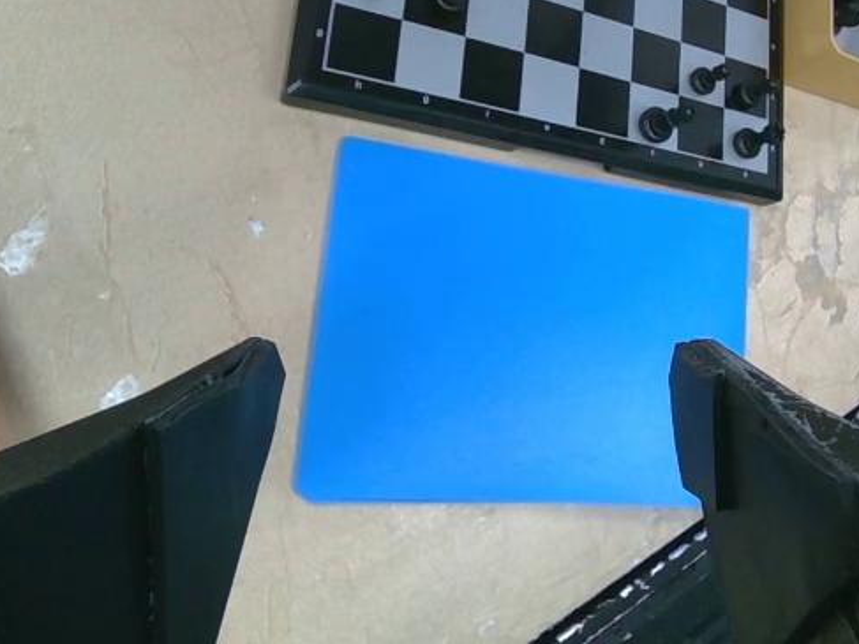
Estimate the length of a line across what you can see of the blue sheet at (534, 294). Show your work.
Real span: about 15.9 cm
Edges: (504, 502), (552, 175)
Span in the image = sqrt((552 - 504)^2 + (502 - 175)^2) = 331 px
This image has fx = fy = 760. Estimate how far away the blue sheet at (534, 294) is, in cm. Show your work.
Distance = focal length * real span / span in the image = 760 * 15.9 / 331 = 36.5 cm
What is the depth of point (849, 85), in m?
0.464
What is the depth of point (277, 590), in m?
0.310
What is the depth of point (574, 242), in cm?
38.5
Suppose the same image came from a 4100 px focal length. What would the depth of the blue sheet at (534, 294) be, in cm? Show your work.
Distance = focal length * real span / span in the image = 4100 * 15.9 / 331 = 196.9 cm
